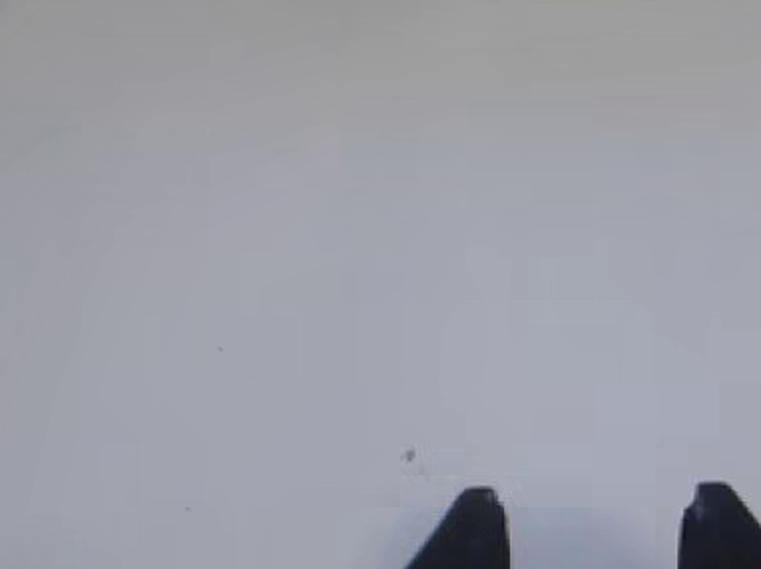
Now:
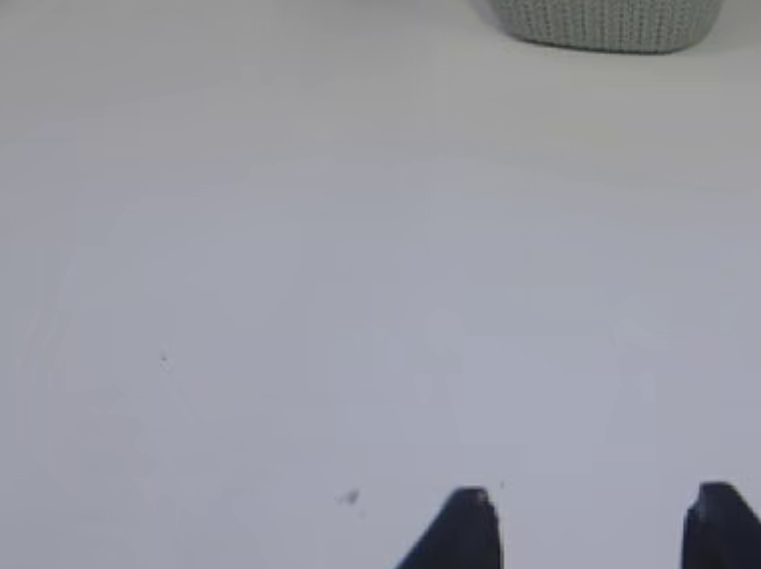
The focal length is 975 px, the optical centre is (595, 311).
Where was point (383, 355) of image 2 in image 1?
[415, 316]
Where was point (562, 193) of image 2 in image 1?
[563, 129]
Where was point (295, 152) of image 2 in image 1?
[301, 118]
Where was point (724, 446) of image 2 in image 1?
[741, 367]
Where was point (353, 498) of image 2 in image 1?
[410, 456]
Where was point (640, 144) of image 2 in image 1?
[633, 66]
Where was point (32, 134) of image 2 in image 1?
[50, 132]
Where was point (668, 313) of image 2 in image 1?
[677, 241]
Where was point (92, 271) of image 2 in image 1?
[135, 265]
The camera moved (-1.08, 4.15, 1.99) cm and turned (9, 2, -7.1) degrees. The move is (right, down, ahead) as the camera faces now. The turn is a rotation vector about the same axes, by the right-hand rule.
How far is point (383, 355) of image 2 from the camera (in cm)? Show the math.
In image 1: (415, 316)
Lens distortion: small
Corrected for the turn = (415, 316) rotated by (-9, -2, 7.1) degrees = (368, 446)
Shift in y = 446 - 355 = 91 px
Pixels from centre = 446 - 311 = 135 px
Depth = (focal length * move down - pixels from centre * move ahead) / shift = (975 * 4.15 - 135 * 1.99) / 91 = (4046.25 - 268.65) / 91 = 3777.6 / 91 = 41.5 cm
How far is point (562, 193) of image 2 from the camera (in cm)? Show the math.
In image 1: (563, 129)
Lens distortion: small
Corrected for the turn = (563, 129) rotated by (-9, -2, 7.1) degrees = (543, 279)
Shift in y = 279 - 193 = 86 px
Pixels from centre = 279 - 311 = -32 px
Depth = (focal length * move down - pixels from centre * move ahead) / shift = (975 * 4.15 - (-32) * 1.99) / 86 = (4046.25 - (-63.68)) / 86 = 4109.93 / 86 = 47.8 cm
